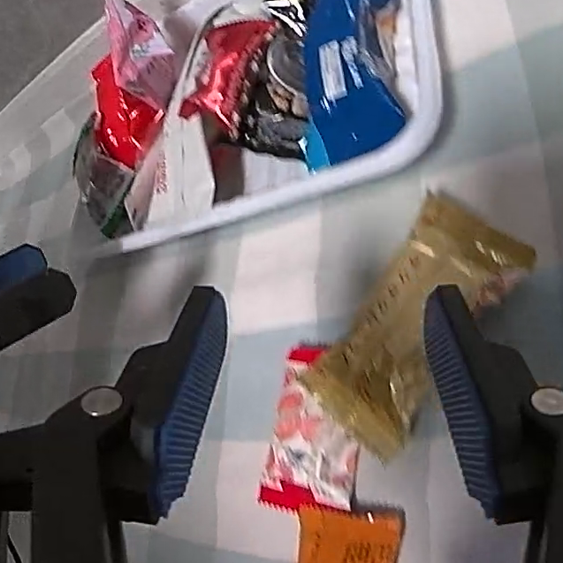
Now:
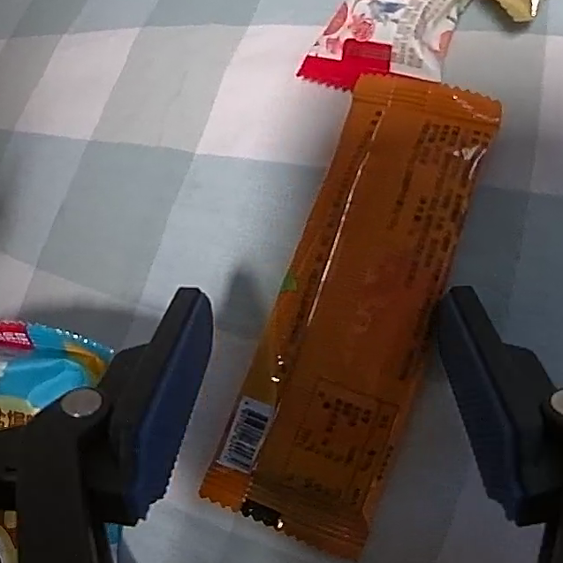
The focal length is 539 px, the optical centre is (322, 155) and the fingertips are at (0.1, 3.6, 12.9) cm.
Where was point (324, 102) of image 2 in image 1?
[282, 520]
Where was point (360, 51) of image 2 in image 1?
[291, 487]
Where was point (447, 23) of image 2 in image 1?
[347, 451]
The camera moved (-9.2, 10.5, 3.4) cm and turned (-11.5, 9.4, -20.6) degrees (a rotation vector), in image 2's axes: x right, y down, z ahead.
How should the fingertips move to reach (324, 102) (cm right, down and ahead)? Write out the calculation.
Match in image 1: (282, 520)
Lens distortion: too large to triangulate
Estimated depth ~ 17.0 cm
Right of the camera = (x - centre x) * depth / focal length = (324 - 322) * 17.0 / 539 = 0.1 cm
Down from the camera = (y - centre y) * depth / focal length = (102 - 155) * 17.0 / 539 = -1.7 cm
Offset = (right, down, depth) - fingertips = (0.1, -1.7, 17.0) - (0.1, 3.6, 12.9) = (0.0, -5.3, 4.1) cm
Would closing now pinch that exact spot? no
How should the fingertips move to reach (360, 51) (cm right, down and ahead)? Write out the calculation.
Match in image 1: (291, 487)
Lens distortion: too large to triangulate
Estimated depth ~ 15.9 cm
Right of the camera = (x - centre x) * depth / focal length = (360 - 322) * 15.9 / 539 = 1.1 cm
Down from the camera = (y - centre y) * depth / focal length = (51 - 155) * 15.9 / 539 = -3.1 cm
Offset = (right, down, depth) - fingertips = (1.1, -3.1, 15.9) - (0.1, 3.6, 12.9) = (1.0, -6.7, 3.0) cm
Would closing now pinch that exact spot? no
